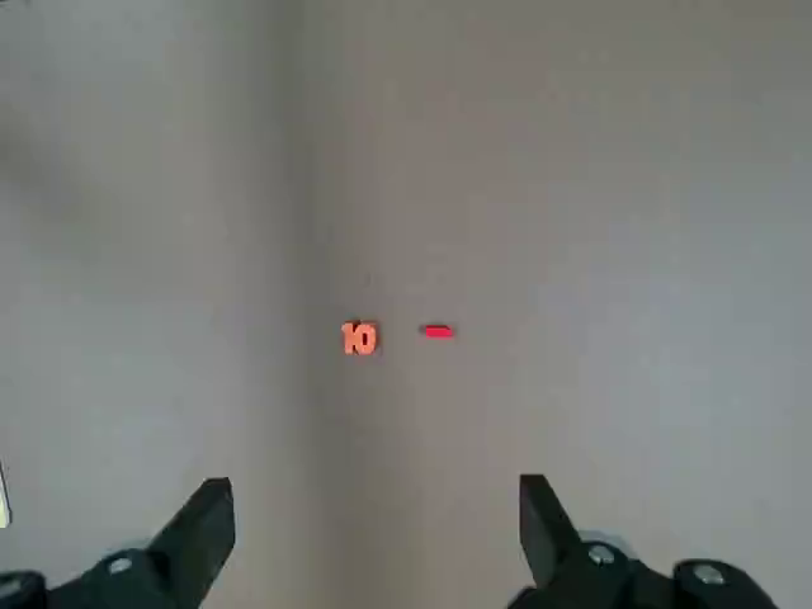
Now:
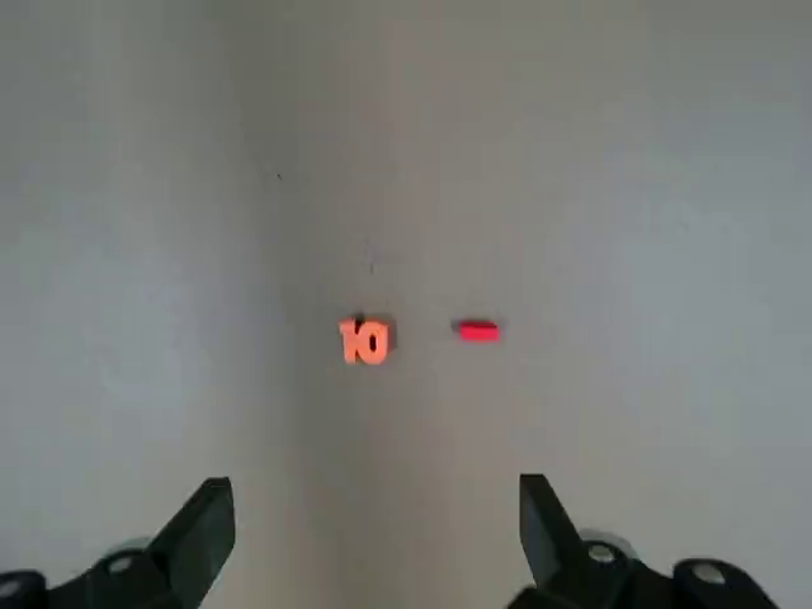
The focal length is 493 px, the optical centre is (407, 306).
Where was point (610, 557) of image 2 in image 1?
on the gripper
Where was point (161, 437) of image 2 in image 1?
[209, 411]
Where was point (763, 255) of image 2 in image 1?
[622, 279]
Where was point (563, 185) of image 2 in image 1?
[489, 234]
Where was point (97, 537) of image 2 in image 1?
[149, 497]
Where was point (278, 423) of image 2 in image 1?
[295, 400]
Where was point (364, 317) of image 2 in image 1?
[360, 321]
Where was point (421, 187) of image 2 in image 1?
[398, 234]
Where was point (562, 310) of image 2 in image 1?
[493, 317]
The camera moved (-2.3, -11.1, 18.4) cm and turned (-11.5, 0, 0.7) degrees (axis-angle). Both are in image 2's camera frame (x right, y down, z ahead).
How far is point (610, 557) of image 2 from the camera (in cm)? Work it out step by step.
Match in image 1: it moves with the camera, so can't triangulate
Depth: about 9.3 cm
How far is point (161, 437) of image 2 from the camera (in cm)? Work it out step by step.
Match in image 1: (209, 411)
Lens distortion: small
Corrected for the turn = (209, 411) rotated by (11.5, 0, -0.7) degrees = (214, 313)
Shift in y = 313 - 437 = -124 px
Pixels from centre = 313 - 306 = 7 px
Depth = (focal length * move down - pixels from centre * move ahead) / shift = (493 * (-11.1) - 7 * 18.4) / (-124) = (-5472.3 - 128.8) / (-124) = -5601.1 / (-124) = 45.2 cm
